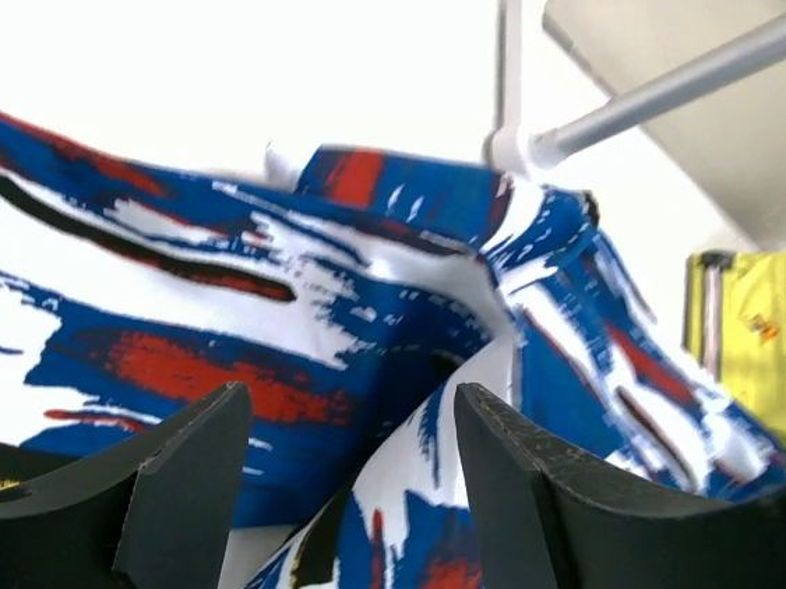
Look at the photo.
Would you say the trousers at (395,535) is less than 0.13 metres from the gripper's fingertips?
Yes.
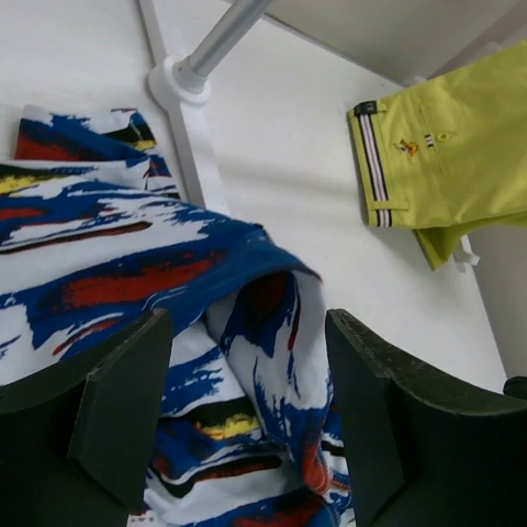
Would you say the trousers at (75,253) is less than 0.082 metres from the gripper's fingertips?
No.
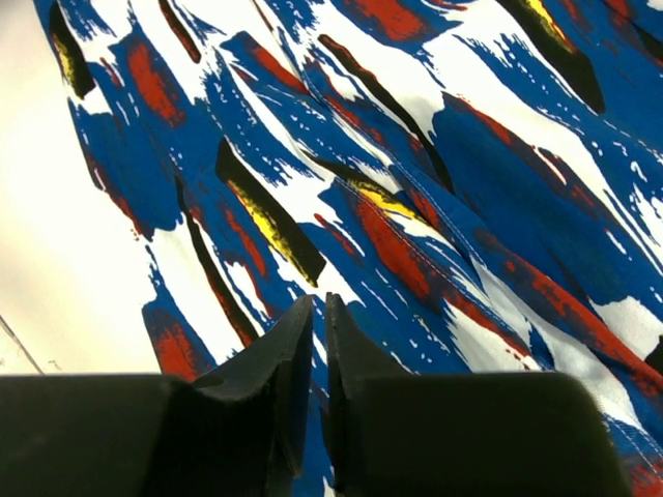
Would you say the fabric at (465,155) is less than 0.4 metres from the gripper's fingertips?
Yes.
